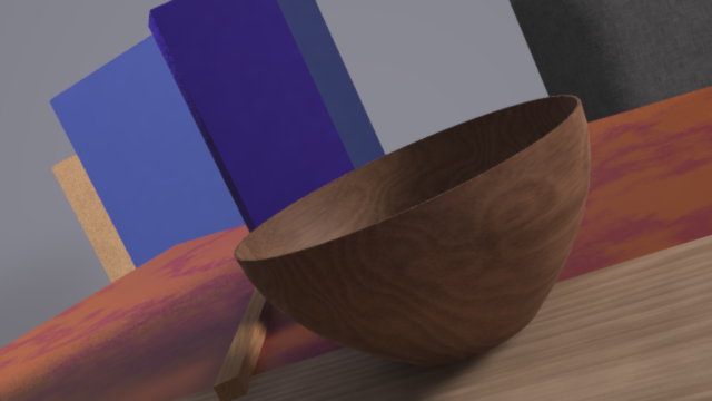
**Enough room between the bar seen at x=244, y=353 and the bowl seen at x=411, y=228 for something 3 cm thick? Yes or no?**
Yes

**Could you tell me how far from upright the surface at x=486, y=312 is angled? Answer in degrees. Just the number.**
40

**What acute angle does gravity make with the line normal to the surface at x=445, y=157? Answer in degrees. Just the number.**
76

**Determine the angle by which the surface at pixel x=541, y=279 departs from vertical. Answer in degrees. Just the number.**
40

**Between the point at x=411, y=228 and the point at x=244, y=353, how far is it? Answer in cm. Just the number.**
22

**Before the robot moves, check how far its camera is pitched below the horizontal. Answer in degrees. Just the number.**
9

